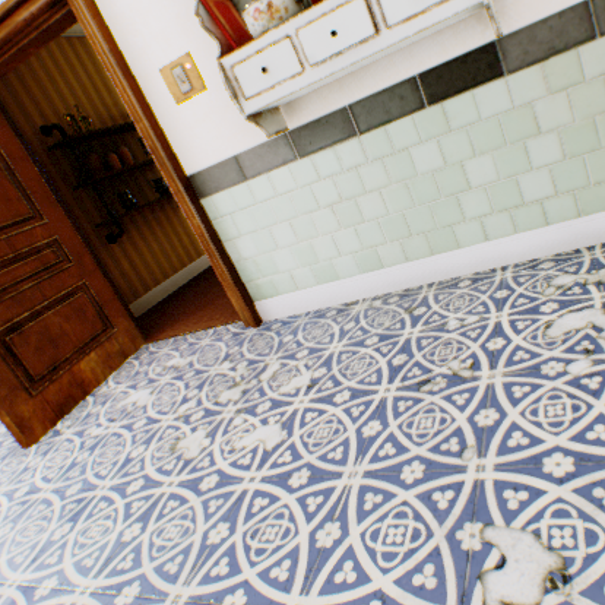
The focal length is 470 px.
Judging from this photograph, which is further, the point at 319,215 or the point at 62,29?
the point at 62,29

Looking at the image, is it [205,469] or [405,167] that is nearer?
[205,469]

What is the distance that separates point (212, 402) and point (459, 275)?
1.54m

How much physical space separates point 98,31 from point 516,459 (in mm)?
3052

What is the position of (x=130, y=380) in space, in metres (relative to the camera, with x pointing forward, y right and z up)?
(3.59, -1.19, -0.54)

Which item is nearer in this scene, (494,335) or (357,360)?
(494,335)

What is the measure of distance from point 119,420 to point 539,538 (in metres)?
2.52

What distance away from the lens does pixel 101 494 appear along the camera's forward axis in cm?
232

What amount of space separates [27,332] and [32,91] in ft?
9.55

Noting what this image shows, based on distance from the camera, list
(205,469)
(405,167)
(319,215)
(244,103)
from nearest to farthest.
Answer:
(205,469)
(244,103)
(405,167)
(319,215)

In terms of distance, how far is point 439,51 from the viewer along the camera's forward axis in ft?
6.92

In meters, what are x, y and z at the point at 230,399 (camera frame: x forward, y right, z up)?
(2.58, -0.36, -0.50)

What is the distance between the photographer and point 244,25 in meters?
2.37

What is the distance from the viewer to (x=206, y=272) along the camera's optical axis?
614 centimetres

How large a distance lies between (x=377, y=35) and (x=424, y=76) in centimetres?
42

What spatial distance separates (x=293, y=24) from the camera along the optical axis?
2.02 metres

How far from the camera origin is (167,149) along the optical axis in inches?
118

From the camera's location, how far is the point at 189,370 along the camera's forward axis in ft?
10.6

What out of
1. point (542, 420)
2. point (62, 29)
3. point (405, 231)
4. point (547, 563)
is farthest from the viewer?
point (62, 29)

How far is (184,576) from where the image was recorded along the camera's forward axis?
5.26 feet

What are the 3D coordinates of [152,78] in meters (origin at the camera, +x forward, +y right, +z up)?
(2.86, -0.88, 1.36)

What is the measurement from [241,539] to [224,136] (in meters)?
2.18

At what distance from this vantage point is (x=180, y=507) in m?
1.94
